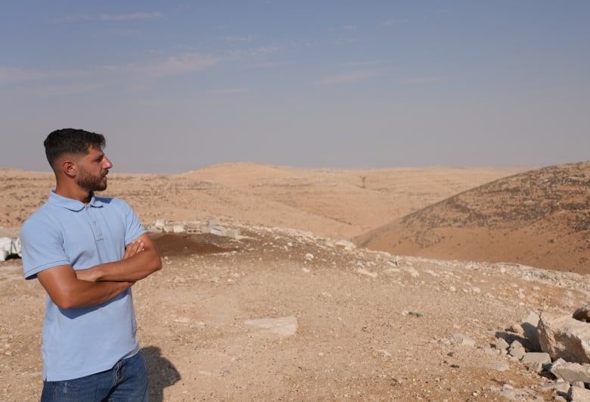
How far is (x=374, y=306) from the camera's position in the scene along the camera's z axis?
819 cm

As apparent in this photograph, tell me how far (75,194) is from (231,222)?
66.2 feet

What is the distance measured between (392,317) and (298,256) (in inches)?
144

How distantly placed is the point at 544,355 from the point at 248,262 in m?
5.88

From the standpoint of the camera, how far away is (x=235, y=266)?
9.62m

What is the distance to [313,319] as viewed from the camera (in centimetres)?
712

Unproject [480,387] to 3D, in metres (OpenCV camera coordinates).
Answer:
(1.88, 1.89, 4.90)

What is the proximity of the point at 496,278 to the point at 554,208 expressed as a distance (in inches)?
301

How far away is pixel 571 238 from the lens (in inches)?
624

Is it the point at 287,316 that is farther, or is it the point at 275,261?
the point at 275,261

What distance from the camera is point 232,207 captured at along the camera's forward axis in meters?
31.3

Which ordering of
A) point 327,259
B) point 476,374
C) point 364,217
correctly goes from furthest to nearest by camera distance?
point 364,217, point 327,259, point 476,374

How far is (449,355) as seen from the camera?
5887mm

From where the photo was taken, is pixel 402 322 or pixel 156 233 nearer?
pixel 402 322

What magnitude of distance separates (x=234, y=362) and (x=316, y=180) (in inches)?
1836

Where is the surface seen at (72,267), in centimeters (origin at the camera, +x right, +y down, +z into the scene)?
(-124, 37, 271)

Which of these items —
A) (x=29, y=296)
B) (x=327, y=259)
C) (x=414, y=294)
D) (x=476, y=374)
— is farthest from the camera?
(x=327, y=259)

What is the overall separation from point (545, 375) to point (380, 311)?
2.93m

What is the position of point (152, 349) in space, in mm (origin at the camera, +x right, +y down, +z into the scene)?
(-1709, 1777, 5789)

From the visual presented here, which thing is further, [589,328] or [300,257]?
[300,257]

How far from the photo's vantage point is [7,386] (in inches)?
189

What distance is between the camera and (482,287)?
36.8 ft

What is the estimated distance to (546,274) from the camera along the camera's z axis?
1395cm
